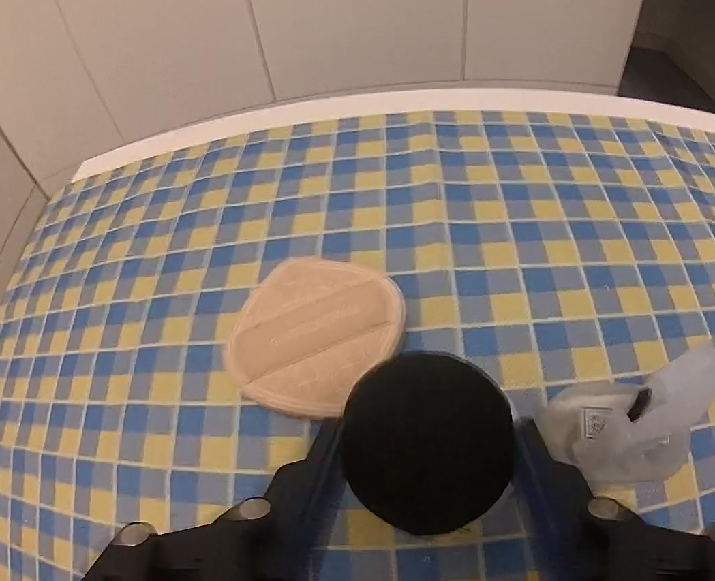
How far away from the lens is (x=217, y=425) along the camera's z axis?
0.451ft

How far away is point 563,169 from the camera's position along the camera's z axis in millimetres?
181

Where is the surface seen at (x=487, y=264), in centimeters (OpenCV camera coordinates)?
(4.9, -1.0, 15.7)

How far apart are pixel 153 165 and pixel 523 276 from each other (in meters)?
0.22

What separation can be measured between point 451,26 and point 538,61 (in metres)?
0.24

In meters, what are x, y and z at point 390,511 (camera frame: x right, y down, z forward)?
(0.007, 0.059, 0.101)

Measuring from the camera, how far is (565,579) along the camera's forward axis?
0.178 feet

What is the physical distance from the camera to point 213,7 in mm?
751

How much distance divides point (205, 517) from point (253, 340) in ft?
0.21

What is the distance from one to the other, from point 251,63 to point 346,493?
39.97 inches

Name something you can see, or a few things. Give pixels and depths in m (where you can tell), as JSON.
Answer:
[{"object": "clear plastic container", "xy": [640, 422]}, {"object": "checked tablecloth", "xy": [565, 238], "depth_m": 0.158}]

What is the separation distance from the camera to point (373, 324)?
0.439ft

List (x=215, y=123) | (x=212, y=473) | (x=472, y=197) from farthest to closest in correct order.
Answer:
1. (x=215, y=123)
2. (x=472, y=197)
3. (x=212, y=473)

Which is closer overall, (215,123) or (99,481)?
(99,481)

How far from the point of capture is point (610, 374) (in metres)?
0.12

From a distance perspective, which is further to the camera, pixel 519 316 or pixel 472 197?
pixel 472 197

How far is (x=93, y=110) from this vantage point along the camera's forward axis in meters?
0.93

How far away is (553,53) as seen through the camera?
2.725 feet
